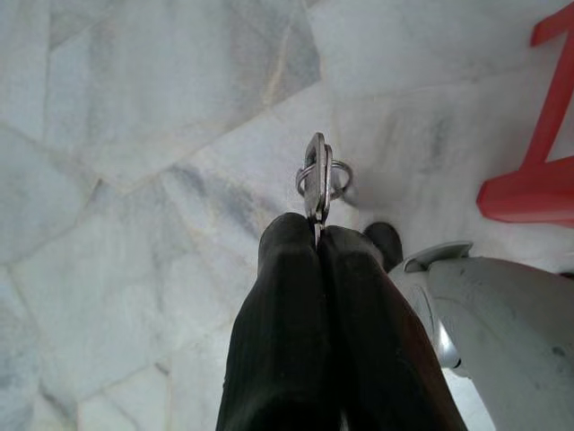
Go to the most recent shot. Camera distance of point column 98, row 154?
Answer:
713 millimeters
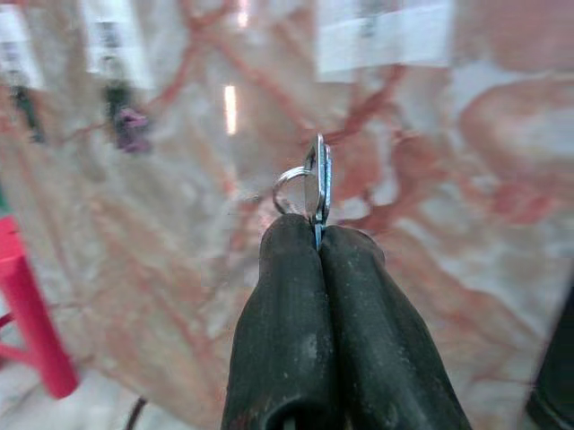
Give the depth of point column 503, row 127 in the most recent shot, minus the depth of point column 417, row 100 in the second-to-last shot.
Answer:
-364 millimeters
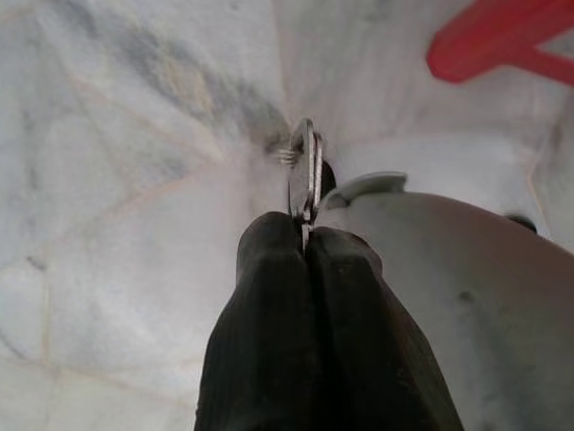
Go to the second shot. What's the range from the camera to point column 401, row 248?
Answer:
331 millimeters
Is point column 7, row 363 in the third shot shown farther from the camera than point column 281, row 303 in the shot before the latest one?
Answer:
yep
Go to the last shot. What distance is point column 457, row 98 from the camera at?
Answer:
622 millimeters
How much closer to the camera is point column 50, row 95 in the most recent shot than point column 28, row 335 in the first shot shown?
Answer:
144 millimeters
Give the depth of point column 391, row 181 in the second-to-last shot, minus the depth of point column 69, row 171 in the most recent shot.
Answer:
-304 millimeters
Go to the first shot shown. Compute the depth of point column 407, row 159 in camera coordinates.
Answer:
625 millimeters
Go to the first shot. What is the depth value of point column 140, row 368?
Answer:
711 millimeters
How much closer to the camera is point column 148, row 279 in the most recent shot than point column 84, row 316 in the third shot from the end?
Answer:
96 millimeters
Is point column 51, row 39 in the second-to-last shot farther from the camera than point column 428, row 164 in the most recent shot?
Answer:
nope
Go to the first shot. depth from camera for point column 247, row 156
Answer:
667 millimeters
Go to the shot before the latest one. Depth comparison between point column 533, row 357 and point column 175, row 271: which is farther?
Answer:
point column 175, row 271
